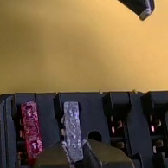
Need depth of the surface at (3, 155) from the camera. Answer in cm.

I'd say 11.9 centimeters.

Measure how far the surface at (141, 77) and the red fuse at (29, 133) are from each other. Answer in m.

0.069 meters

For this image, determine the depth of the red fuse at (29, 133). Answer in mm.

Its depth is about 116 millimeters.

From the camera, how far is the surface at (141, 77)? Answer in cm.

Close to 16.4 centimeters.

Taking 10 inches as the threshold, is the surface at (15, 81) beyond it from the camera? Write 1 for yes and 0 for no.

0

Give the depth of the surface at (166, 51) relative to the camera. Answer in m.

I'd say 0.175 meters.

